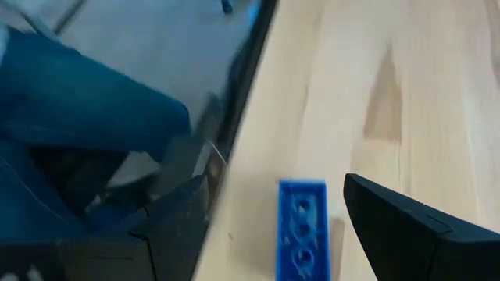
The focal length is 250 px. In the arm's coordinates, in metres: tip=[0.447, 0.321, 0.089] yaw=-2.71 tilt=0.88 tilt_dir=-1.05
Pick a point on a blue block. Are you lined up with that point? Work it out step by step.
Blue block: at (304, 229)
Spot straight below the gripper: (281, 215)
Error right in the image: about 0.014 m
Error up in the image: about -0.009 m
Image right, in the arm's axes = (cos(yaw), sin(yaw)) = (cos(-2.71), sin(-2.71)) = (-0.908, -0.418)
Image up, in the arm's axes = (-sin(yaw), cos(yaw)) = (0.418, -0.908)
Move = error right * image right + error up * image up = 0.014 * (-0.908, -0.418) + (-0.009) * (0.418, -0.908) = (-0.016, 0.002) m
Target = tip + move = (0.447, 0.321) + (-0.016, 0.002) = (0.431, 0.323) m
Length of the move = sqrt((-0.016)^2 + 0.002^2) = 0.016 m
Lined up (within 0.02 m)? 0.016 < 0.02, so yes
